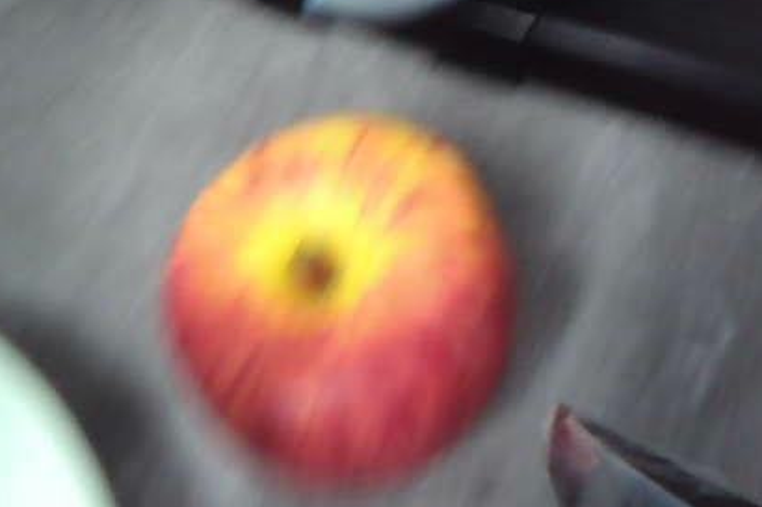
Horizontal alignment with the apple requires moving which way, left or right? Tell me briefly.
Should be right.
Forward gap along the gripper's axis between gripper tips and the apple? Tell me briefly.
Roughly 1.0 inches.
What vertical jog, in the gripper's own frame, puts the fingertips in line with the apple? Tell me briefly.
Target offset 0.6 inches up.
